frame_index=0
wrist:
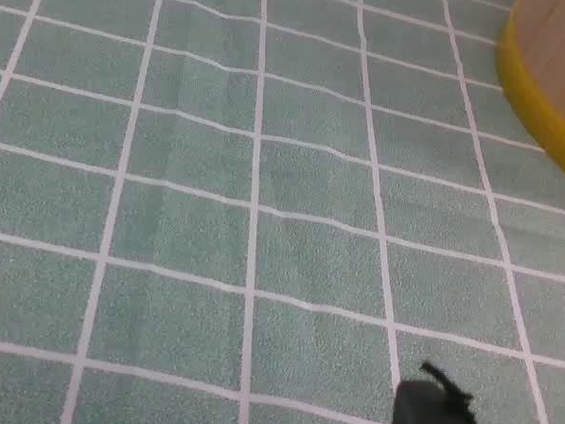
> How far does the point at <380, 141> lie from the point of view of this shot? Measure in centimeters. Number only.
35.1
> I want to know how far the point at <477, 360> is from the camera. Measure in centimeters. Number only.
28.4
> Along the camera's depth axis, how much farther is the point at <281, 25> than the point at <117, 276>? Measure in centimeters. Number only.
12.9
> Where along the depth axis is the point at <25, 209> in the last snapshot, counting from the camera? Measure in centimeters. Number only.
26.3
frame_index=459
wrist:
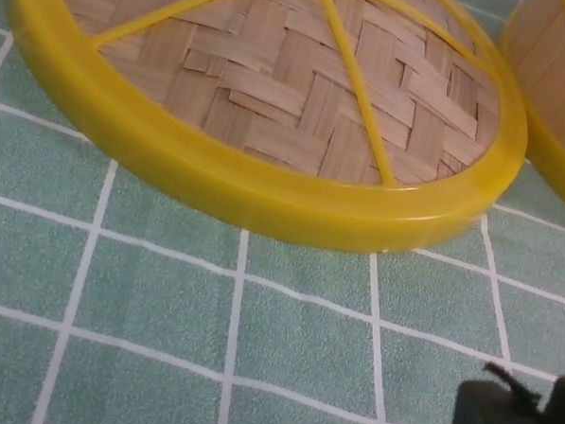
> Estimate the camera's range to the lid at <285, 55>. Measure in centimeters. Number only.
30.7
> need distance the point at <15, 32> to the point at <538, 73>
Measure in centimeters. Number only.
22.3
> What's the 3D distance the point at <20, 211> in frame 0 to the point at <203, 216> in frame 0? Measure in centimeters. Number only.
6.1
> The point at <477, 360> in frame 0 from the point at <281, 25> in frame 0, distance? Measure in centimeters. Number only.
17.8
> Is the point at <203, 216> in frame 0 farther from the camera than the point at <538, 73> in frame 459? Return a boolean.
false
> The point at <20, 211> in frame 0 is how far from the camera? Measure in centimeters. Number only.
26.2
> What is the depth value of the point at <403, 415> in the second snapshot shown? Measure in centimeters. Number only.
26.0
